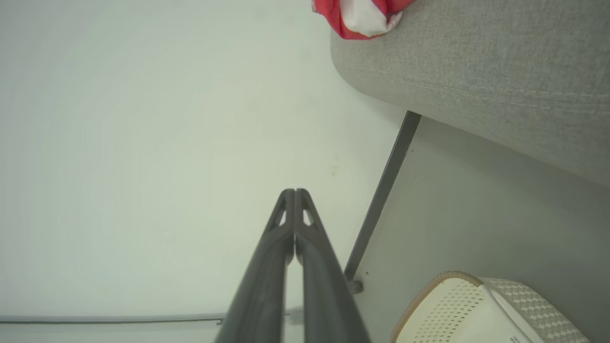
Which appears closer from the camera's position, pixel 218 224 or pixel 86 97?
pixel 86 97

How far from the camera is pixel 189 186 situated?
609mm

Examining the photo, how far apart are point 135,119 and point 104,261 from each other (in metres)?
0.456

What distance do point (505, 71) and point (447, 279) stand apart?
14.12 inches

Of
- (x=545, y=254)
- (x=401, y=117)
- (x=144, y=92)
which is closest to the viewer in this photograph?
(x=545, y=254)

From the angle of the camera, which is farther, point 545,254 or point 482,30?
point 545,254

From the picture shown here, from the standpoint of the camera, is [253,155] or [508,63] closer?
[508,63]

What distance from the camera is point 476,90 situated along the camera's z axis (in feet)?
0.532

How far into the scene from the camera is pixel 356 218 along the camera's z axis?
0.789m

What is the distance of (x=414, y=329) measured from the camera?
470 millimetres

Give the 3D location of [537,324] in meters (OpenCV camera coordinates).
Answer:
(0.320, 0.189, 0.296)

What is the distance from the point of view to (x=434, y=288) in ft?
1.337

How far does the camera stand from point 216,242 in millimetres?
718

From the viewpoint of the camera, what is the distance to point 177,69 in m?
0.475

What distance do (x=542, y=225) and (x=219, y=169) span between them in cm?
67.3

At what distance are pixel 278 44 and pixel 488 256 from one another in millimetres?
618

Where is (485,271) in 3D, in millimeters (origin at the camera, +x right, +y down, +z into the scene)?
(371, 173, 462)

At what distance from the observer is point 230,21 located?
1.483 ft

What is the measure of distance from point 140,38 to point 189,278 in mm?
683

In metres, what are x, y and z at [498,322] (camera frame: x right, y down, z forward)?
(0.361, 0.252, 0.412)

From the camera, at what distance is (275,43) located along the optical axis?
488 millimetres

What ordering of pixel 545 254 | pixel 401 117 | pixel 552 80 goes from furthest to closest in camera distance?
pixel 401 117 → pixel 545 254 → pixel 552 80

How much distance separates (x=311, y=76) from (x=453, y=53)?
0.412m
